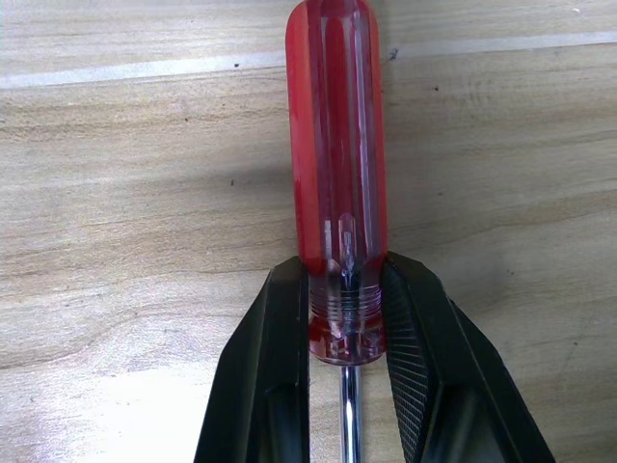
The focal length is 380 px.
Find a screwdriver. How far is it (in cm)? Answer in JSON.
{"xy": [333, 36], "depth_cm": 8.2}
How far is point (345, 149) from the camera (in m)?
0.086
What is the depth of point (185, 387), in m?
0.107
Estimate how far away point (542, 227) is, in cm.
11.5
